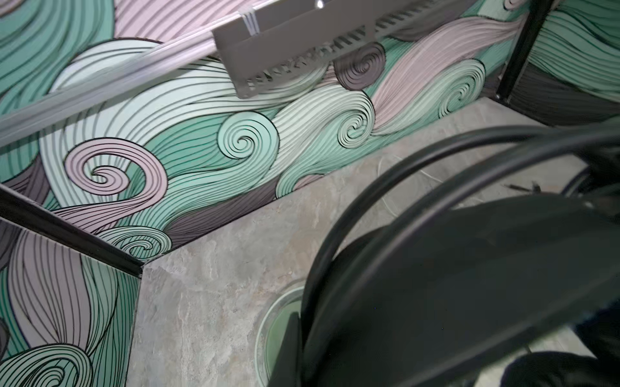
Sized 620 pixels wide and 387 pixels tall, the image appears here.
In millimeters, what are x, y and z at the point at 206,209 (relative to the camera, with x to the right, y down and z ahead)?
(-277, 27, 608)

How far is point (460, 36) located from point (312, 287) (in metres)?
0.71

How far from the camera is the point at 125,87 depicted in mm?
351

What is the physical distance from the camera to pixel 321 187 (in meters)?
0.62

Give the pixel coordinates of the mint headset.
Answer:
[279,331]

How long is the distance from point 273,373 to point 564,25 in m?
0.87

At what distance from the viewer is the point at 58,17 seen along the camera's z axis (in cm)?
30.3

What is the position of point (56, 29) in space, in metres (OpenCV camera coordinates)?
(-0.354, -0.226, 0.310)

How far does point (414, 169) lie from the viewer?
0.229ft

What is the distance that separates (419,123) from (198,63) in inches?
23.90

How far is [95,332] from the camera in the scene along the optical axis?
484 millimetres

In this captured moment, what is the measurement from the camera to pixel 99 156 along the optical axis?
43.4 centimetres

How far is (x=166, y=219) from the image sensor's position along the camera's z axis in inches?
23.11

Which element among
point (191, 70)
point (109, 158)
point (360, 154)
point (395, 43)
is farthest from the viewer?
point (360, 154)

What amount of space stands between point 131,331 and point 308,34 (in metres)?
0.75

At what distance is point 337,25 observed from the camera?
283 millimetres

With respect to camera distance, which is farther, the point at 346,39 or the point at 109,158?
the point at 109,158

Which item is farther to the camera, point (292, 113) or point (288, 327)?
point (292, 113)
